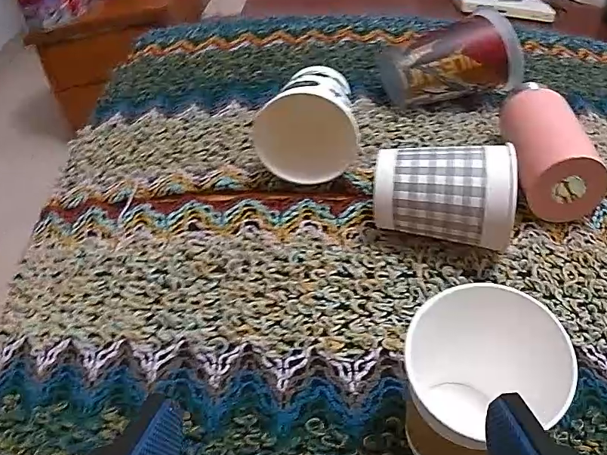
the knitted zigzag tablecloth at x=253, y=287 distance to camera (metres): 0.289
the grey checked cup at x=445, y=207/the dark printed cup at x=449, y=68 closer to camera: grey checked cup
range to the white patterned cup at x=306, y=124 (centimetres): 30.0
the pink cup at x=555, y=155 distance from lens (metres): 0.276
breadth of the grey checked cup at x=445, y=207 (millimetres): 59
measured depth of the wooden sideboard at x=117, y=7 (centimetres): 106.6
